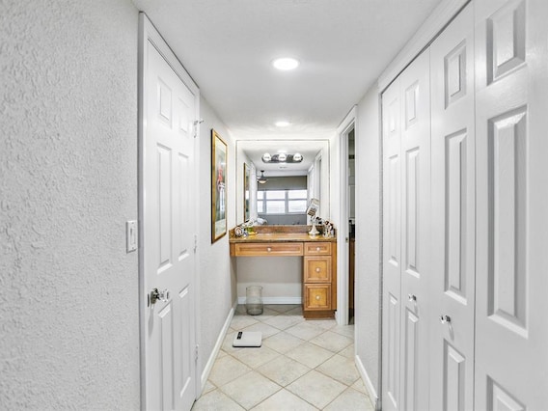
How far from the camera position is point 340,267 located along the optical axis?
134 inches

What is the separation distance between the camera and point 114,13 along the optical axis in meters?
1.12

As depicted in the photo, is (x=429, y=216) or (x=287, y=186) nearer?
(x=429, y=216)

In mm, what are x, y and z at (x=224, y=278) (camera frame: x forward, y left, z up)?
(3259, 519, -765)

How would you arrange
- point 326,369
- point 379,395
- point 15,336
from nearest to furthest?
point 15,336
point 379,395
point 326,369

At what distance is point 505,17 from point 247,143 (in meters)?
3.33

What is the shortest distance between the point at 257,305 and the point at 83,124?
317cm

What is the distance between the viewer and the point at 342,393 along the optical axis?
219 cm

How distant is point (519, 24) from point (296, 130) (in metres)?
2.72

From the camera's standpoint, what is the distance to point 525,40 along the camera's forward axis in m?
0.80

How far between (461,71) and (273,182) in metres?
3.30

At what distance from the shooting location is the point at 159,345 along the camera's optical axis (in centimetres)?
154

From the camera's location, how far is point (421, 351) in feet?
4.68

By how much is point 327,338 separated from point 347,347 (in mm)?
261

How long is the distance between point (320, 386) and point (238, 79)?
7.38 ft

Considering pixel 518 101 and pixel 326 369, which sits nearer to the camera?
pixel 518 101

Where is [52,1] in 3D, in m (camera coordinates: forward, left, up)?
(0.81, 0.57, 0.52)

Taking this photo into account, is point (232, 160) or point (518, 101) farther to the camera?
point (232, 160)

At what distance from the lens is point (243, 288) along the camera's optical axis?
4.09 meters

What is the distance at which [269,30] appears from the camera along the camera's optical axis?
1422mm

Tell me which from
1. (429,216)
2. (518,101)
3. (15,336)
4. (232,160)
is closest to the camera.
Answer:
(15,336)

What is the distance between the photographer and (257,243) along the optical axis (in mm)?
3662

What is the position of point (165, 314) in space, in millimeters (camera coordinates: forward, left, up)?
(1601, 555, -556)
